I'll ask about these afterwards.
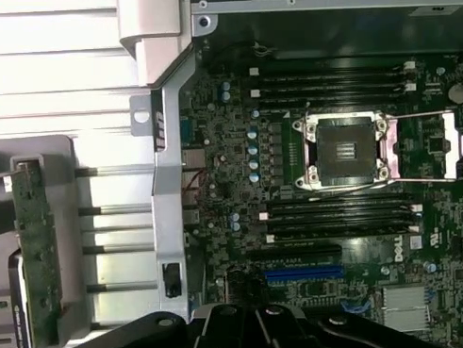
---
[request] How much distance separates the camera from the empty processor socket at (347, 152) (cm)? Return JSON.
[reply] {"answer_cm": 36.1}
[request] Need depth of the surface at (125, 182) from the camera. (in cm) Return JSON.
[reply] {"answer_cm": 37.6}
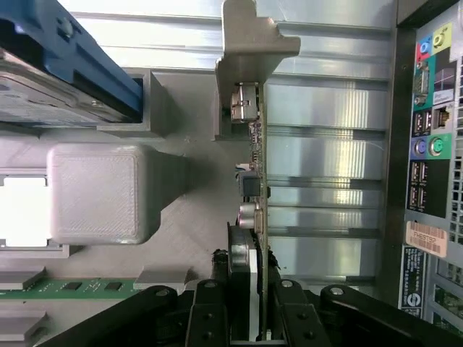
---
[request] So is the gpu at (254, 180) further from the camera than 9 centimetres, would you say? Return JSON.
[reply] {"answer": true}
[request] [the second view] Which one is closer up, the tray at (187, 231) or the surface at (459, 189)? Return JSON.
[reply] {"answer": "surface at (459, 189)"}
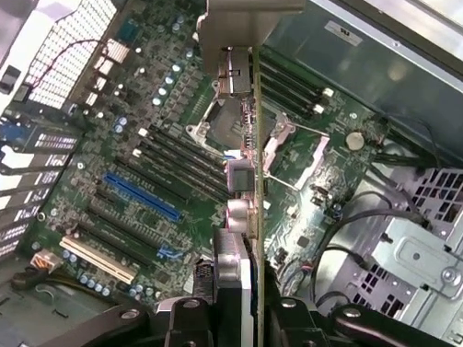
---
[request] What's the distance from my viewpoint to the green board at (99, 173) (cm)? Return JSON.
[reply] {"answer_cm": 38.6}
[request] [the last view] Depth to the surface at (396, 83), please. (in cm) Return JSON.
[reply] {"answer_cm": 30.4}
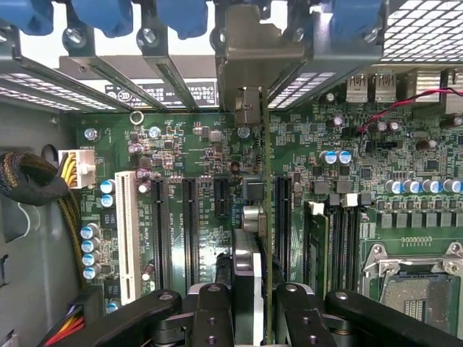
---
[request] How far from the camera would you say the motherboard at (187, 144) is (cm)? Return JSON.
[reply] {"answer_cm": 18.8}
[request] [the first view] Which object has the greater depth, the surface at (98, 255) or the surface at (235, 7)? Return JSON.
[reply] {"answer": "surface at (98, 255)"}
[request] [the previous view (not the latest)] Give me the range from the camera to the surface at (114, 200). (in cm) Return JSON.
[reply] {"answer_cm": 38.5}
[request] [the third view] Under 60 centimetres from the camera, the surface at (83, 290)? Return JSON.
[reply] {"answer": true}
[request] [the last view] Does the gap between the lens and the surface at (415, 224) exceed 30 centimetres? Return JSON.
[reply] {"answer": false}
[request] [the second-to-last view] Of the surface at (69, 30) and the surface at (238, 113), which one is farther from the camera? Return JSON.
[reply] {"answer": "surface at (238, 113)"}
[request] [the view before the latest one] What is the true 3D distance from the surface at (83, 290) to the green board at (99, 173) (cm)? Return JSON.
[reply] {"answer_cm": 12.8}
